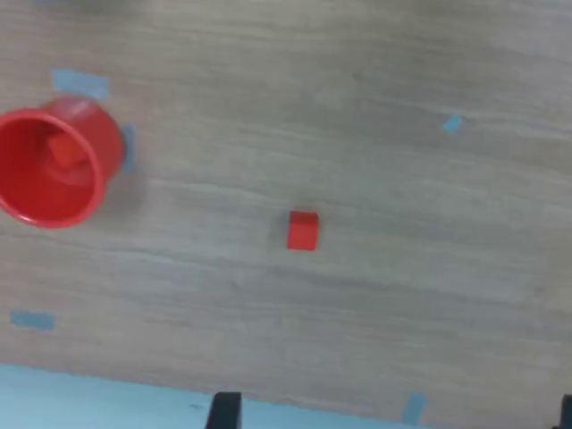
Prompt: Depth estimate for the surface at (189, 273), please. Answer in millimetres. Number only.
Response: 527

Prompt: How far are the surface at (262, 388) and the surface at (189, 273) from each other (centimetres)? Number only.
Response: 15.5

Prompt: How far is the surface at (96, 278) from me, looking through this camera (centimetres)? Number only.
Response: 53.6

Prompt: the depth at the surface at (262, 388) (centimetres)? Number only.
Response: 58.5

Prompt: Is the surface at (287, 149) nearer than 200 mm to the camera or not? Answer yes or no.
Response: No

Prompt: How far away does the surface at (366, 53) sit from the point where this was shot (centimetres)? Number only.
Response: 42.7

